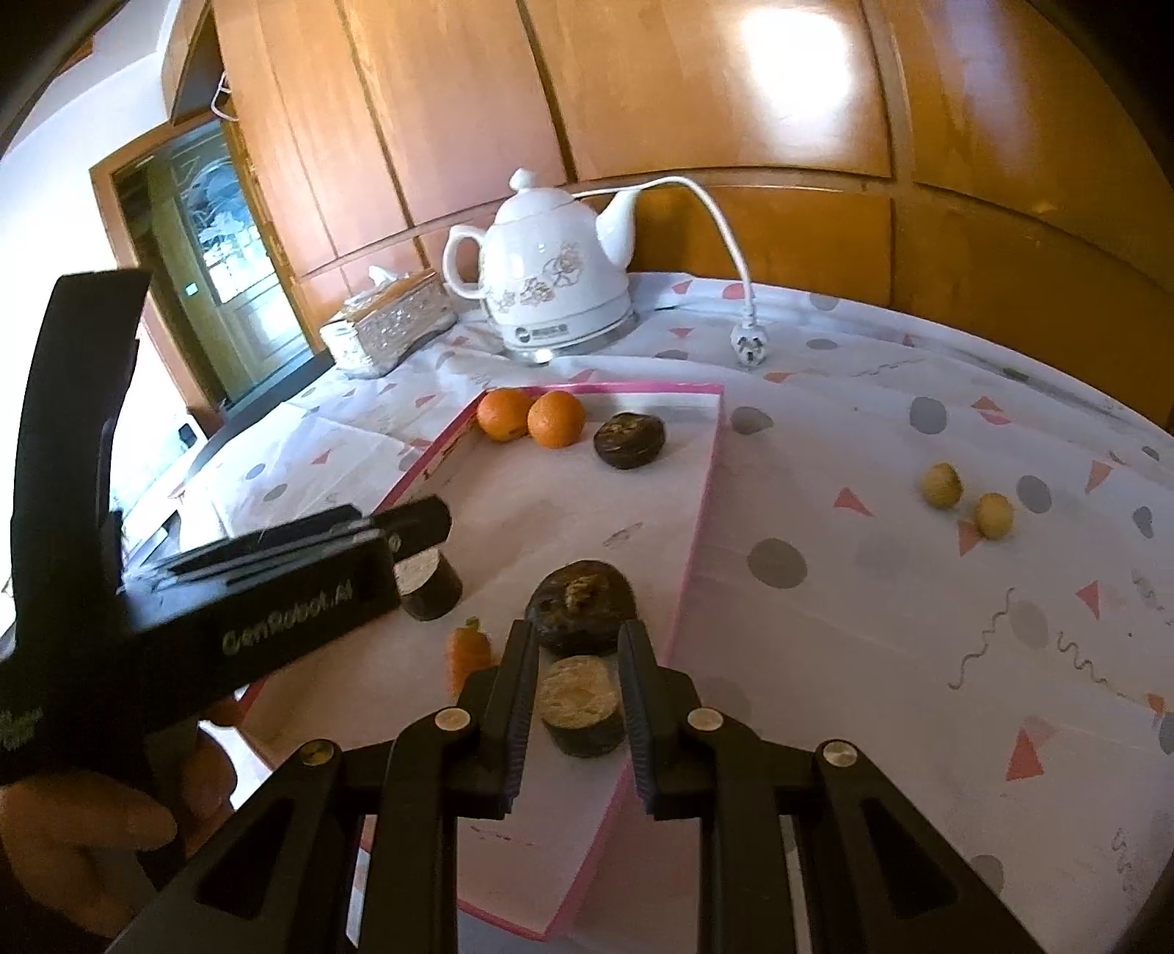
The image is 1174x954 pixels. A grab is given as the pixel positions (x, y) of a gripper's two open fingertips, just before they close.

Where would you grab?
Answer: [[669, 559], [721, 568]]

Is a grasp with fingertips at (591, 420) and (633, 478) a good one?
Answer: No

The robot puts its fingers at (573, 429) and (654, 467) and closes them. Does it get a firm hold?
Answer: No

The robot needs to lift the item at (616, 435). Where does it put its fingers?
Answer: [[585, 445], [676, 455]]

